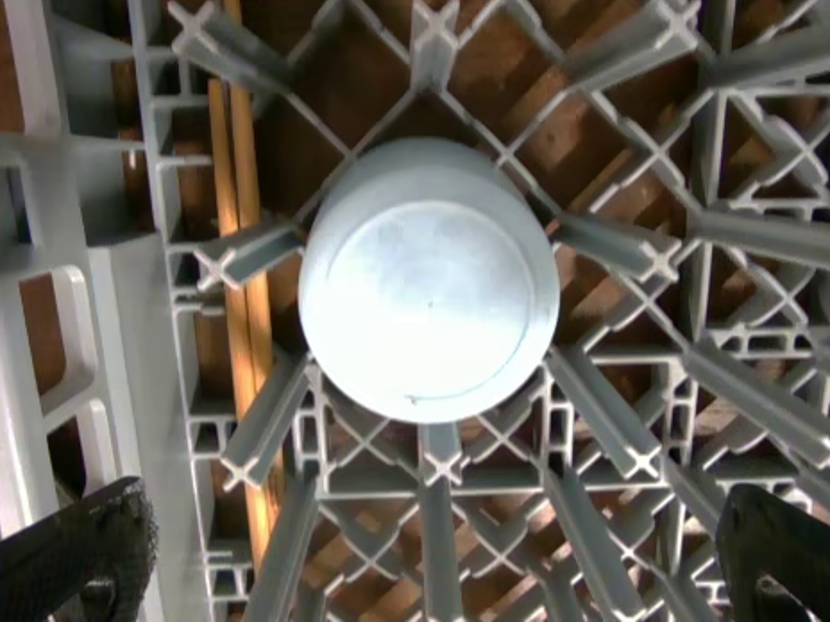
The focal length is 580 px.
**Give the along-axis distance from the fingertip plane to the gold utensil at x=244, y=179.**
about 12.7 cm

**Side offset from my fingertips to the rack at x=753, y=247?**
11.0 cm to the right

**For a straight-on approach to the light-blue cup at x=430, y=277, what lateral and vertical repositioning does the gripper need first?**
0.0 cm to the right and 2.3 cm up

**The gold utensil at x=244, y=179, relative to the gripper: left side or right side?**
left

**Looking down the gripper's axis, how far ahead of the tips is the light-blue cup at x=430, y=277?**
about 4.3 cm

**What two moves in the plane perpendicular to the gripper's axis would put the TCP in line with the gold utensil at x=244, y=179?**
6.4 cm to the left and 2.5 cm up

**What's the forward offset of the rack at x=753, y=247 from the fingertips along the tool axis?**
about 11.4 cm

